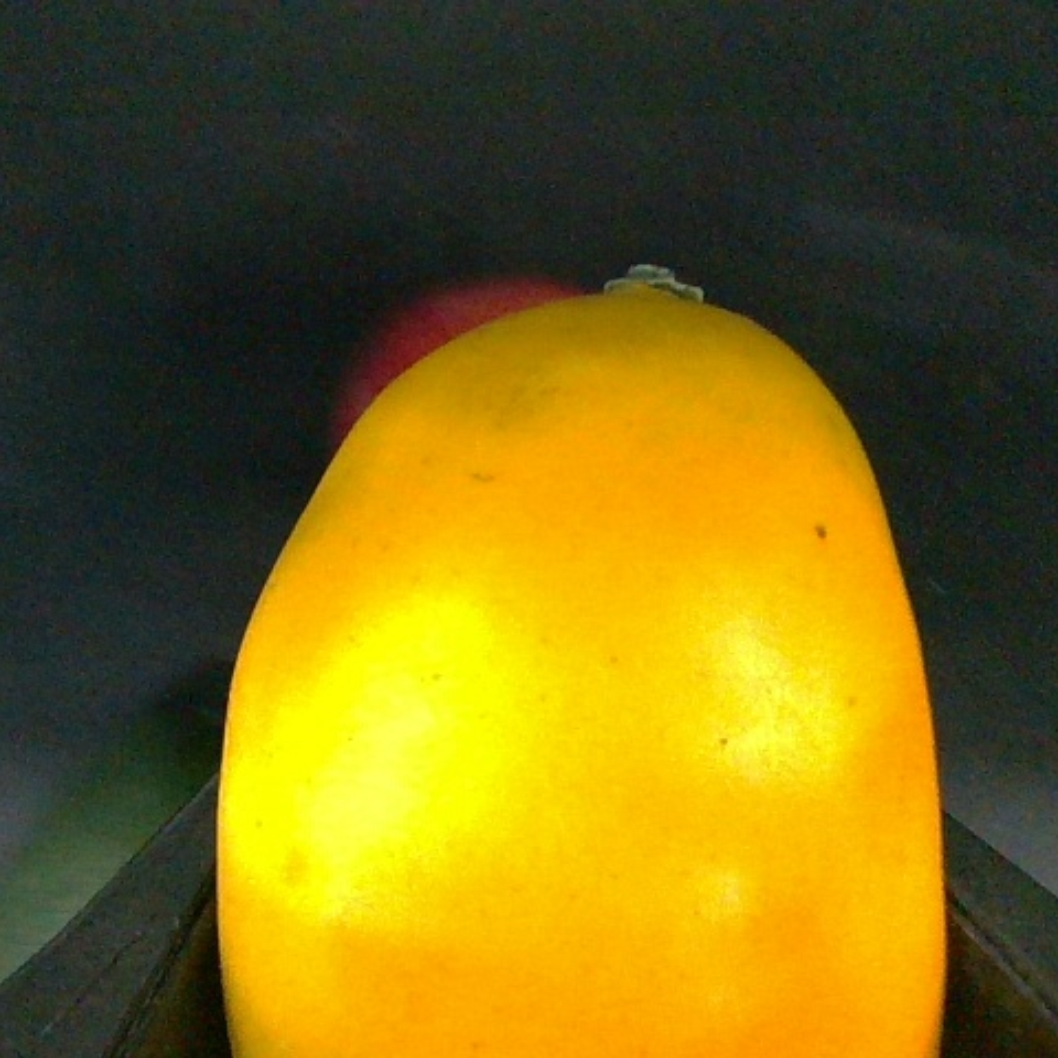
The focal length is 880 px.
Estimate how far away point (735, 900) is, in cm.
6.1
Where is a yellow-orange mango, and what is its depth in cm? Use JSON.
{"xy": [589, 706], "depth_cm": 6.3}
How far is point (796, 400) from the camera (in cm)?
7.4
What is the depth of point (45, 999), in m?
0.061
